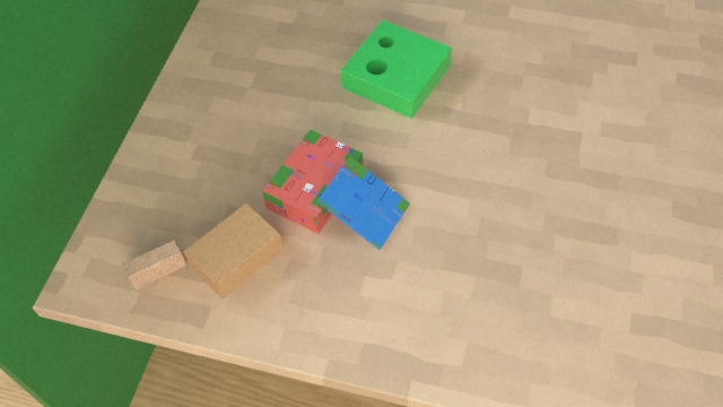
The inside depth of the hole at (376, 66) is 3.0 centimeters.
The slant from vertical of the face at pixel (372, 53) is 89 deg.
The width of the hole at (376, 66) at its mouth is 3.2 centimeters.
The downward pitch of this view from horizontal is 57 deg.
